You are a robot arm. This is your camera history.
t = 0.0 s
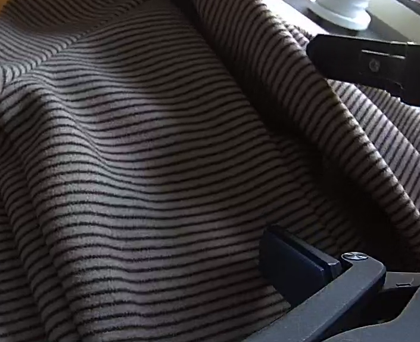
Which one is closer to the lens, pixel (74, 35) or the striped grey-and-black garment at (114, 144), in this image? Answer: The striped grey-and-black garment at (114, 144)
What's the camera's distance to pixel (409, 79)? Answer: 154 mm
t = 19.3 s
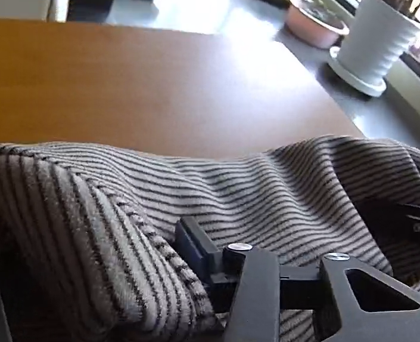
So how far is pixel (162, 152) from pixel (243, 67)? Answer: 167 mm
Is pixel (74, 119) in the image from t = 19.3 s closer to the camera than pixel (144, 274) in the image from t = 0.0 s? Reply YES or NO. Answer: NO
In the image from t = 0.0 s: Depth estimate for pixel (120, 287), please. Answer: 122 mm
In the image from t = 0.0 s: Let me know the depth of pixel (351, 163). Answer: 160 mm
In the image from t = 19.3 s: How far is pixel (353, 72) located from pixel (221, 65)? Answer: 1670 mm
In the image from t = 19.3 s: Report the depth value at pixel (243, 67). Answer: 415 mm
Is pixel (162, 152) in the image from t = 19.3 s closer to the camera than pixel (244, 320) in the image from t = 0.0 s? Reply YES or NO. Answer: NO
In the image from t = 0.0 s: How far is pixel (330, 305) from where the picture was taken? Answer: 85 mm
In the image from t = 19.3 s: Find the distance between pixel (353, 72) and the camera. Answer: 1907 mm
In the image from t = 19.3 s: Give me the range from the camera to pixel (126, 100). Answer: 306 mm
